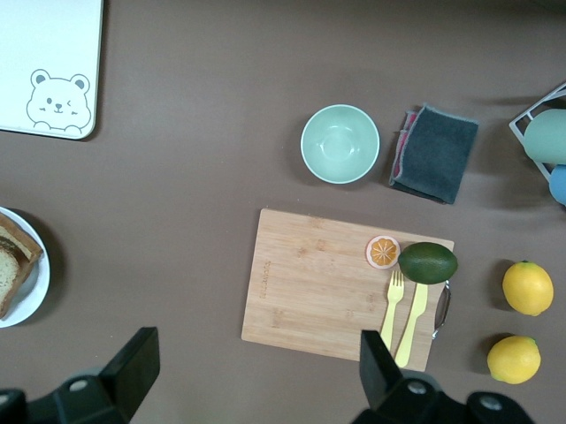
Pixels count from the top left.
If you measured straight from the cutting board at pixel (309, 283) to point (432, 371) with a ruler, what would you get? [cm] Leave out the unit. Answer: 27.4
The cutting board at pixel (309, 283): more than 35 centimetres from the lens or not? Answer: yes
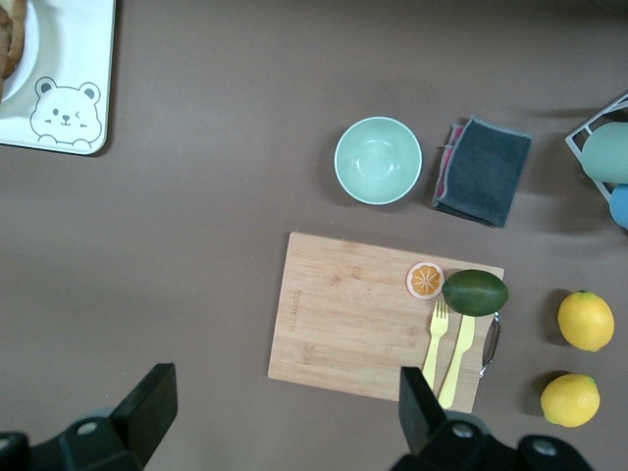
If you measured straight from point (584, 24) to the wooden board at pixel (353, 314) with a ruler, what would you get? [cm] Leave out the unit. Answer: 53.5
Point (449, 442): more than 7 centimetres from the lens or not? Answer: yes
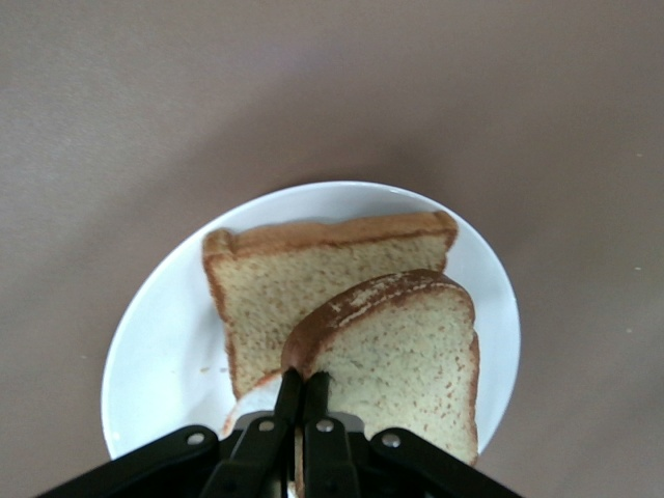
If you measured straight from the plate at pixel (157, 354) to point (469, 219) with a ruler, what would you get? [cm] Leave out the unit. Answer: 18.8
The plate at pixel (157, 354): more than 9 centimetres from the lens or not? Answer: yes
